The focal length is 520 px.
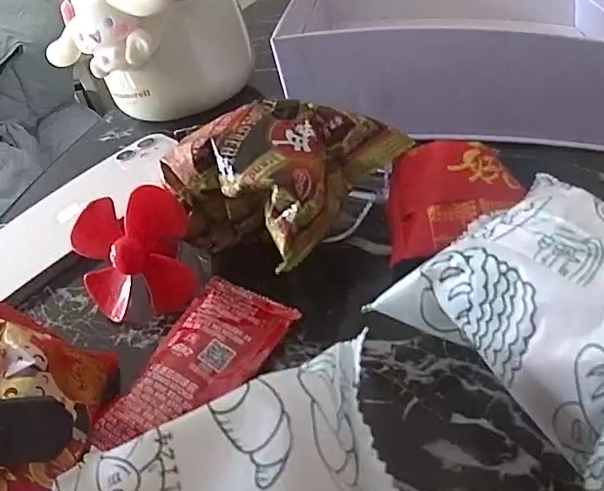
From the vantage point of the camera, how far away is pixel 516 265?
118 millimetres

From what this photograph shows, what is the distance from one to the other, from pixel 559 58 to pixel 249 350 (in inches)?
7.61

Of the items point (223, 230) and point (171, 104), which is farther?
point (171, 104)

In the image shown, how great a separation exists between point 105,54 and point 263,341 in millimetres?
198

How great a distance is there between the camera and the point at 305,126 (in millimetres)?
186

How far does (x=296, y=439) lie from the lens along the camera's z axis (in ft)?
0.298

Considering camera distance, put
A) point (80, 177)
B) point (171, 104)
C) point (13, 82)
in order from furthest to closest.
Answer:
1. point (13, 82)
2. point (171, 104)
3. point (80, 177)

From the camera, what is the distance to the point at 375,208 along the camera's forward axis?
215 millimetres

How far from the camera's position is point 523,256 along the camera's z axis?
11.9 cm

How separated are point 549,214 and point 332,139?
0.086 m

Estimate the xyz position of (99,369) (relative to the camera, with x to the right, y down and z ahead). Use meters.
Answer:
(-0.067, 0.039, 0.158)

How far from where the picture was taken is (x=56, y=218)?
252 millimetres

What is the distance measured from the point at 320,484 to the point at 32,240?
21.6 centimetres

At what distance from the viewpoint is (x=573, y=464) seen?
116 millimetres

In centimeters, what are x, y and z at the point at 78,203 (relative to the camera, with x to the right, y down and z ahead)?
(-11.5, -2.7, 25.7)

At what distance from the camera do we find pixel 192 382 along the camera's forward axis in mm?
153

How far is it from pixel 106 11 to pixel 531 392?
0.265 metres

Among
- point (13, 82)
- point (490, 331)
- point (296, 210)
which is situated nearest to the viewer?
point (490, 331)

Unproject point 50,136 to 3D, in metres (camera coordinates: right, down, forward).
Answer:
(-0.432, -0.220, 0.844)

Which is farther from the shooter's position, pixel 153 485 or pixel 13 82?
pixel 13 82

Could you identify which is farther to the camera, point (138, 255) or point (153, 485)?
point (138, 255)

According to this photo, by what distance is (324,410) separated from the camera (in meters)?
0.098

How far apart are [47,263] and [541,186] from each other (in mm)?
211
